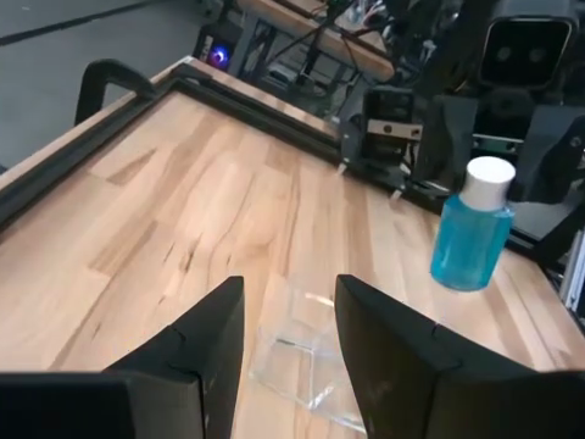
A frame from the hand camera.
how long is the thing, the tube
[mm]
Approximately 79 millimetres.
Which one is closer up, the cup or the tube?
It looks like the tube is nearer.
Give an estimate of the distance between the tube @ column 472, row 228 and the cup @ column 295, row 354. [mm]
194 millimetres
